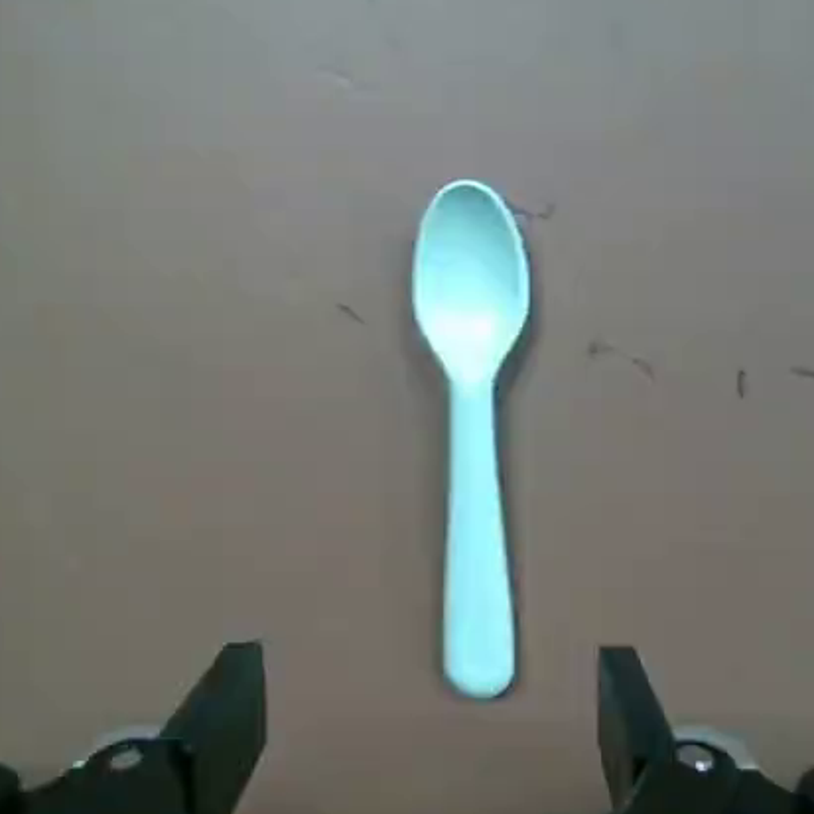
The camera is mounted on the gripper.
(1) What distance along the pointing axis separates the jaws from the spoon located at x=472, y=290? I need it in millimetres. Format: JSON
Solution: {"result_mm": 73}
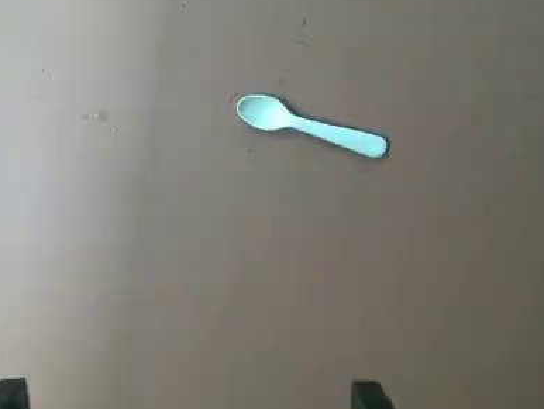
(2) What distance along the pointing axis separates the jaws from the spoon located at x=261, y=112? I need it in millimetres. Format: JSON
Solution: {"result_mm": 404}
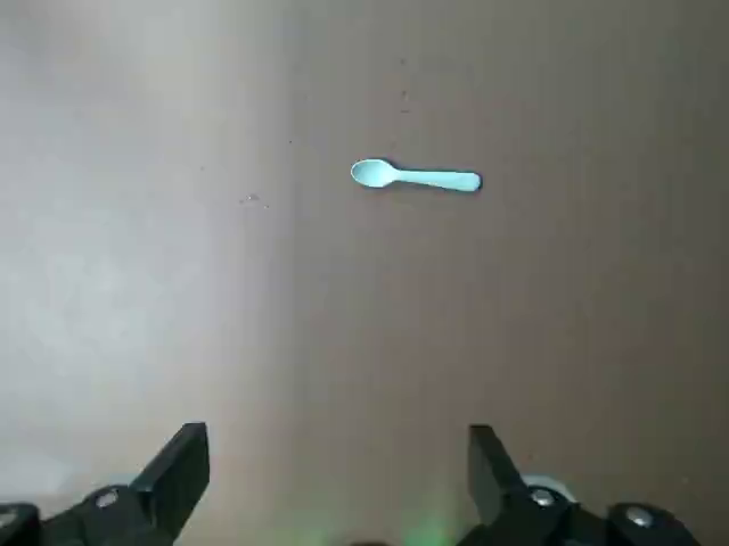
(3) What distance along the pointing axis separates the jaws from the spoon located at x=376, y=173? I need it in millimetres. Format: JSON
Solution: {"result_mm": 400}
